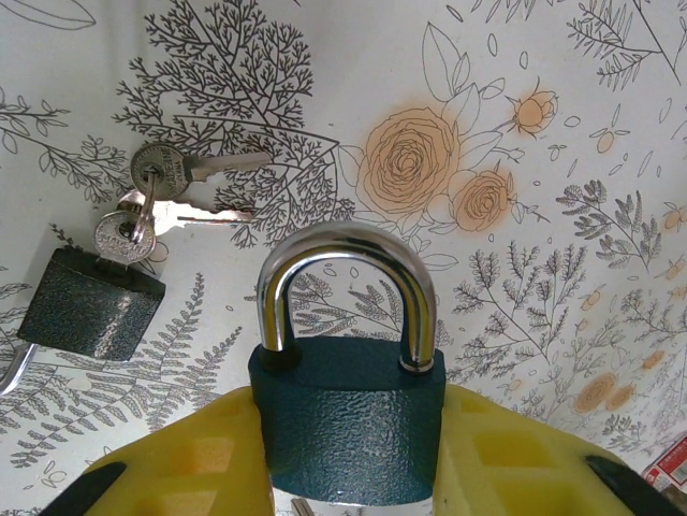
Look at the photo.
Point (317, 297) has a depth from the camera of 165 mm.
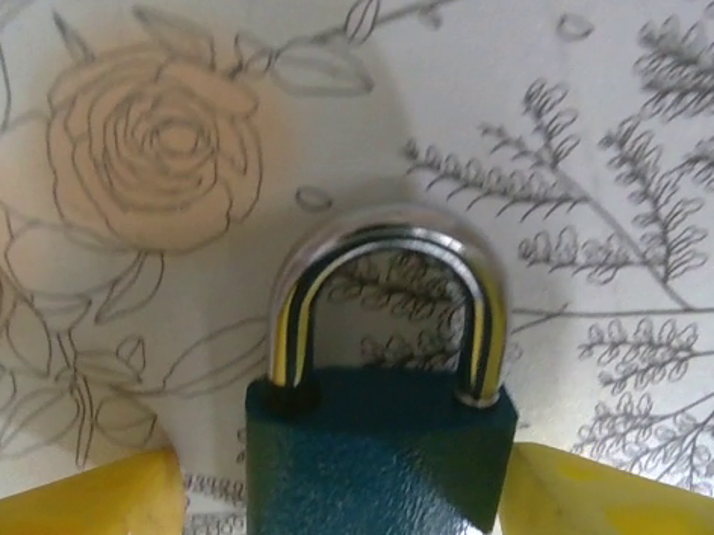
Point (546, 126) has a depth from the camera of 76 mm.
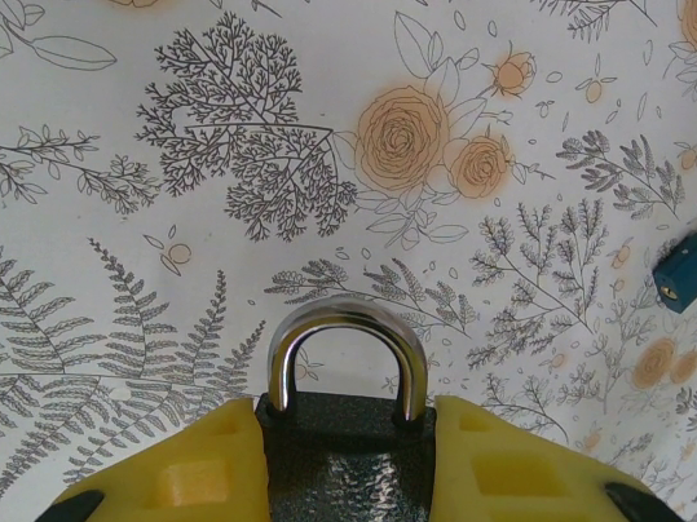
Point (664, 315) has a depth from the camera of 318 mm.
